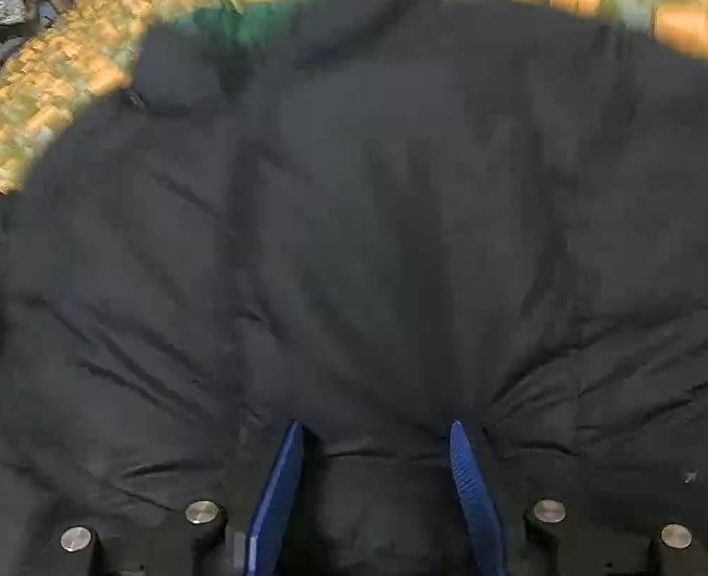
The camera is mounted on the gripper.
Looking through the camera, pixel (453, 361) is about 11.8 cm away.
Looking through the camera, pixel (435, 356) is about 11.9 cm away.
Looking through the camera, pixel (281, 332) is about 13.2 cm away.
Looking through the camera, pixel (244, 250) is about 15.1 cm away.
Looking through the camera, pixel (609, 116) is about 13.4 cm away.
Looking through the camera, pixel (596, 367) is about 11.1 cm away.
